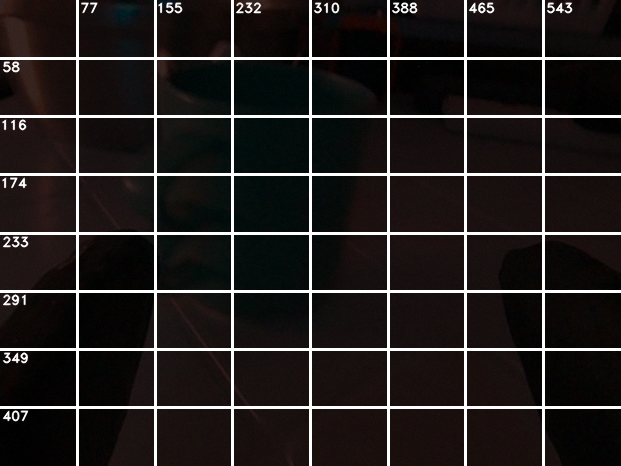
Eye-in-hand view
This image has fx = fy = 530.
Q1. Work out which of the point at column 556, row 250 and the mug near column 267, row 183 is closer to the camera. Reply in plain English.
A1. The closer one is the point at column 556, row 250.

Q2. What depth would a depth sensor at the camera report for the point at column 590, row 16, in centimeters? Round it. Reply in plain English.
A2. The depth is 56 centimetres.

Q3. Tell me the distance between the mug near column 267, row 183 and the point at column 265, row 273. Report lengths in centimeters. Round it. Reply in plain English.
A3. It comes to 4 centimetres.

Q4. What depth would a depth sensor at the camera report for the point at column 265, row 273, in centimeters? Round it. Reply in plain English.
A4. Looks like 19 centimetres.

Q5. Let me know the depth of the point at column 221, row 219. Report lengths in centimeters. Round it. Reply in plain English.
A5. Maybe 18 centimetres.

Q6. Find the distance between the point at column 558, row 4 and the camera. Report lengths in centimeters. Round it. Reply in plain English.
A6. Its depth is about 56 centimetres.

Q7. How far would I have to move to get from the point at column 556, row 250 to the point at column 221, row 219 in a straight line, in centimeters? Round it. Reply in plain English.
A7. Around 11 centimetres.

